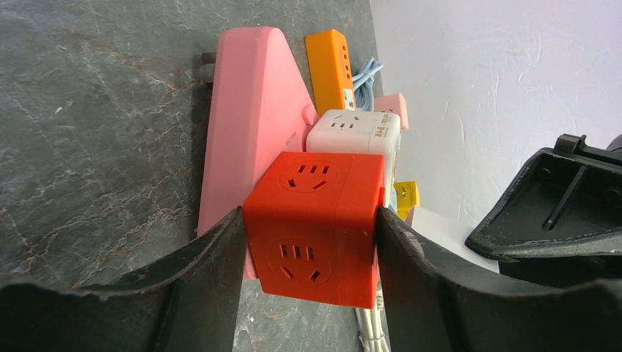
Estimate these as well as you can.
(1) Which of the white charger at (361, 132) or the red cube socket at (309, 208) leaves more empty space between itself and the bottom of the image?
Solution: the white charger
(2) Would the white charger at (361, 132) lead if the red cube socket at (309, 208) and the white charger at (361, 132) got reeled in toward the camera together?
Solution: no
